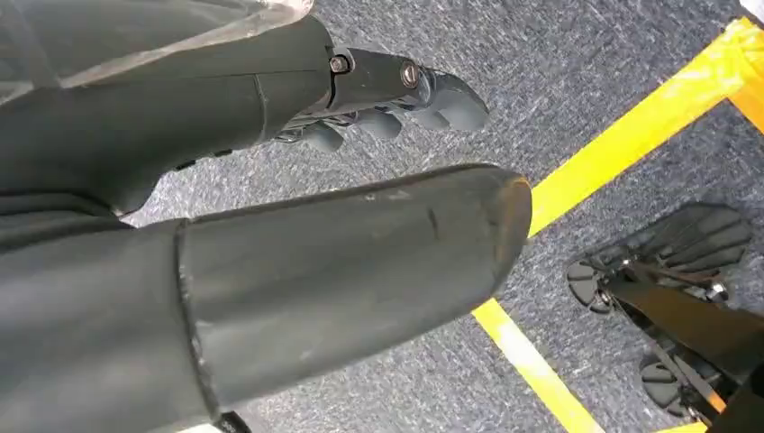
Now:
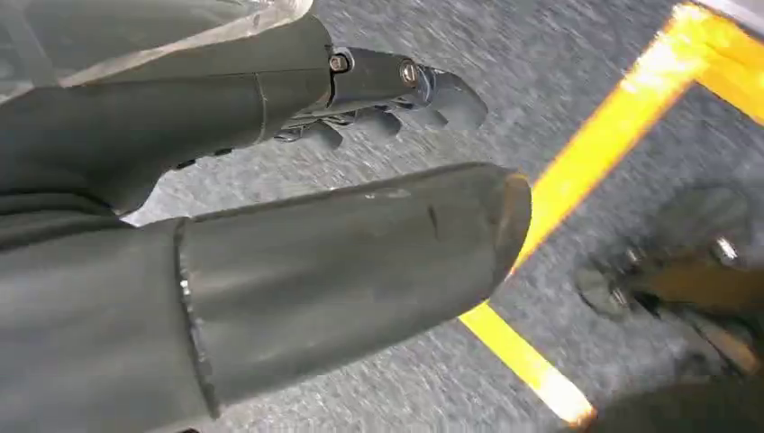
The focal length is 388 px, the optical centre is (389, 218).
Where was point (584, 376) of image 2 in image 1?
[559, 357]
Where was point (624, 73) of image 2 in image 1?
[658, 78]
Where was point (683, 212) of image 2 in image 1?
[683, 225]
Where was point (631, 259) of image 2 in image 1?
[624, 261]
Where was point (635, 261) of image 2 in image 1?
[628, 264]
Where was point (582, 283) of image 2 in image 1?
[573, 274]
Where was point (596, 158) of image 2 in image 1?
[611, 159]
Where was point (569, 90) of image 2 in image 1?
[598, 86]
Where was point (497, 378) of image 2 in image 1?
[478, 346]
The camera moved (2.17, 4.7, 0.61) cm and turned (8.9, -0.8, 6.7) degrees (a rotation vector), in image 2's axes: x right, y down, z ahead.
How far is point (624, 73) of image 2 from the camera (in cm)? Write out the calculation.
Match in image 1: (658, 78)
Lens distortion: small
With the camera's turn undone = (658, 78) rotated by (-8.9, 0.8, -6.7) degrees = (639, 113)
Disparity in y = 113 - 73 = 40 px
Pixels from centre = 113 - 218 = -105 px
Depth = (focal length * move down - pixels from centre * move ahead) / disparity = (388 * 4.7 - (-105) * 0.61) / 40 = (1823.6 - (-64.05)) / 40 = 1887.65 / 40 = 47.2 cm
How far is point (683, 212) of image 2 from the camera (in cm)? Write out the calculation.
Match in image 1: (683, 225)
Lens distortion: small
With the camera's turn undone = (683, 225) rotated by (-8.9, 0.8, -6.7) degrees = (696, 251)
Disparity in y = 251 - 212 = 39 px
Pixels from centre = 251 - 218 = 33 px
Depth = (focal length * move down - pixels from centre * move ahead) / disparity = (388 * 4.7 - 33 * 0.61) / 39 = (1823.6 - 20.13) / 39 = 1803.47 / 39 = 46.2 cm
